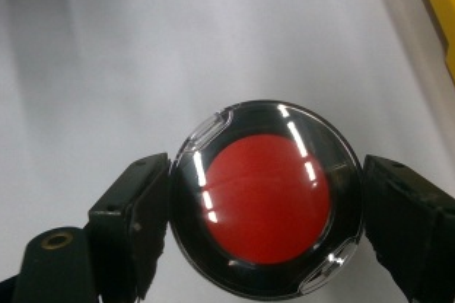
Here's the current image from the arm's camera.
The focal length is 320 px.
How much distance separates the camera from the red disc at (x=264, y=191)? I need it in inches. Round it. -> 3 in
